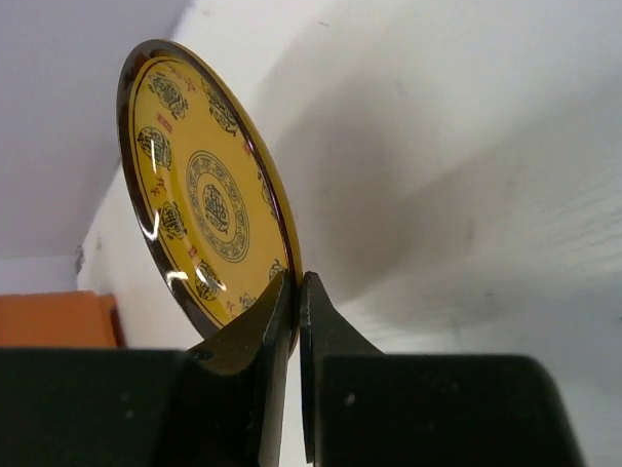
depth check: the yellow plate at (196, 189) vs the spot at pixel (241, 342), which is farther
the yellow plate at (196, 189)
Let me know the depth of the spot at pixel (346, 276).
approx. 0.226 meters
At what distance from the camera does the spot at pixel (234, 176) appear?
approx. 0.176 meters
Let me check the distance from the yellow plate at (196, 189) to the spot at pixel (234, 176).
approx. 0.039 meters
